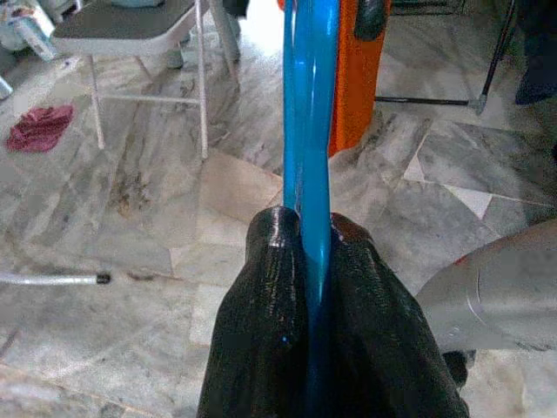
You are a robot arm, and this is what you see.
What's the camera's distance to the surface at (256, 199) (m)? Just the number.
1.042
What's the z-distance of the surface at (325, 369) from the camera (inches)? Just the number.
2.6
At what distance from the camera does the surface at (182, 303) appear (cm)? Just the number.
86.9
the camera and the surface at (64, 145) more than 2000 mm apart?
Nope.
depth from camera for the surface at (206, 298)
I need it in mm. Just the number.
873
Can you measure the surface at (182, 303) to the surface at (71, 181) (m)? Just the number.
0.600
